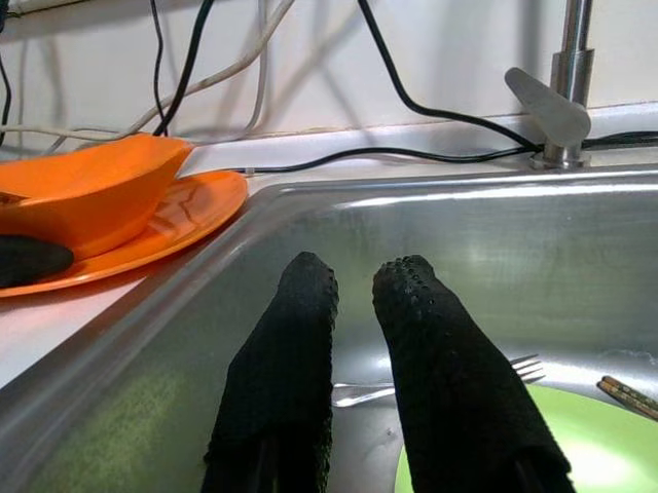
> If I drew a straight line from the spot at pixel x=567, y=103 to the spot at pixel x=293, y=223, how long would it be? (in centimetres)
approximately 21.5 centimetres
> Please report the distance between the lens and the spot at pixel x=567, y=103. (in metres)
approximately 0.287 metres
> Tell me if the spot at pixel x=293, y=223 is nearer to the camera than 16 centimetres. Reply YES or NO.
NO
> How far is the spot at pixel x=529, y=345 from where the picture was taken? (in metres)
approximately 0.354 metres
